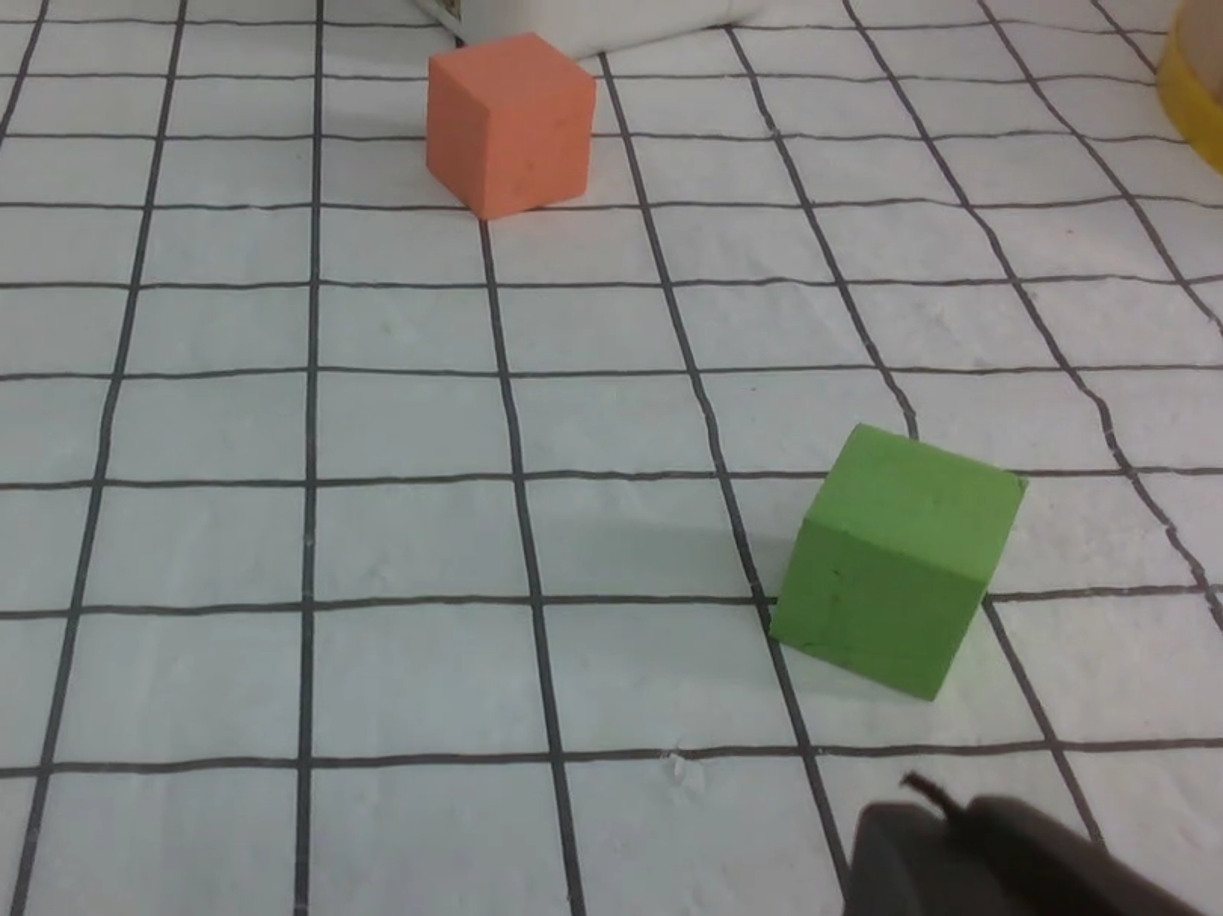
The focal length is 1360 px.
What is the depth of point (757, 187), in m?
0.419
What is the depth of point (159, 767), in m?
0.259
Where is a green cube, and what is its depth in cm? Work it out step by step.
Location: (911, 518)
Endpoints: (850, 669), (938, 449)
Apparent span = sqrt((938 - 850)^2 + (669 - 449)^2) = 237 px
Real span ≈ 4.8 cm
Depth = focal length * real span / apparent span = 1360 * 4.8 / 237 = 27.5 cm
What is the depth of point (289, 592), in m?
0.292
